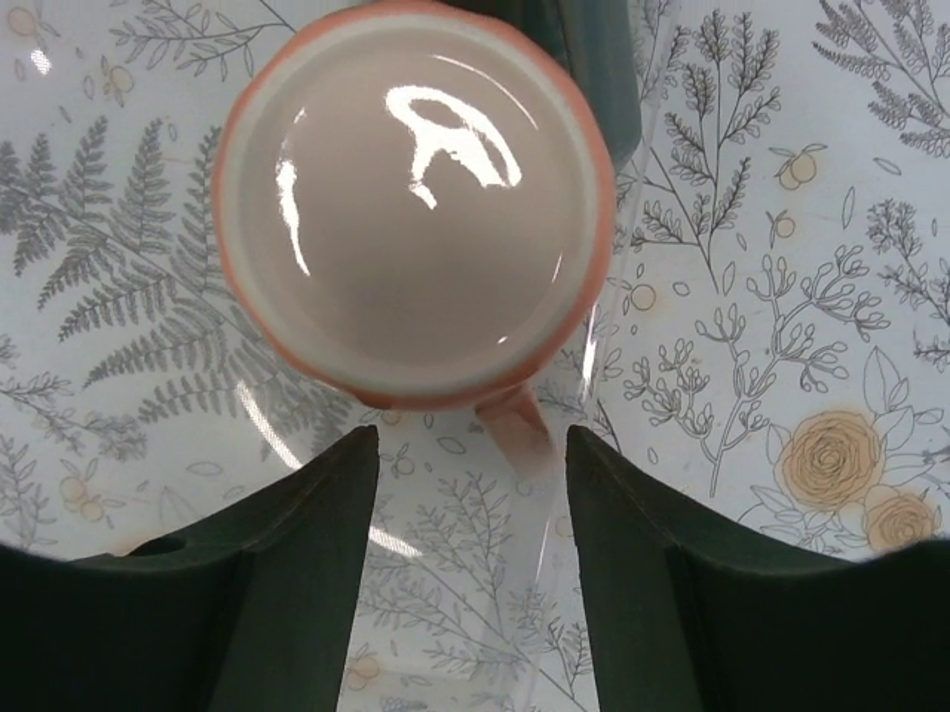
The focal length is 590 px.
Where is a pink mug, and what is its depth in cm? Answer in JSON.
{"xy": [413, 192], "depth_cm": 11.0}
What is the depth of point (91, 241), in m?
0.196
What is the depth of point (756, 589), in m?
0.047
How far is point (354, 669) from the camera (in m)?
0.228
